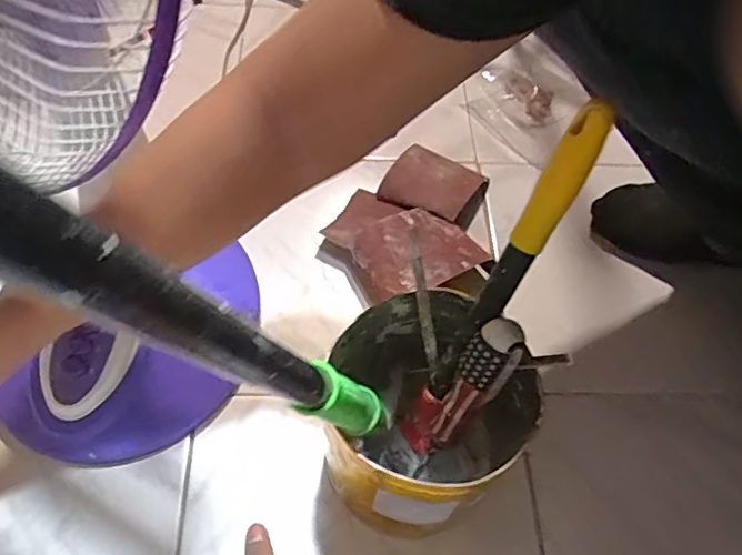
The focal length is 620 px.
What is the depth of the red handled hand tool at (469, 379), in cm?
46.2
